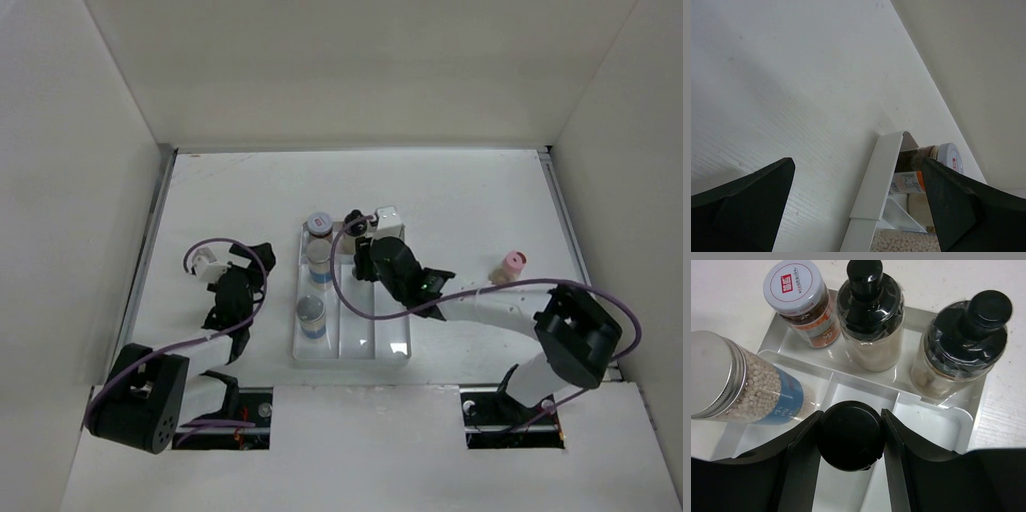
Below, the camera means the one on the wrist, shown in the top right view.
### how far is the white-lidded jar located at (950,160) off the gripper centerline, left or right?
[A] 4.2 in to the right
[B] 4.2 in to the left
A

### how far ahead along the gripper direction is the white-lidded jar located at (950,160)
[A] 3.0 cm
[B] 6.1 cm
B

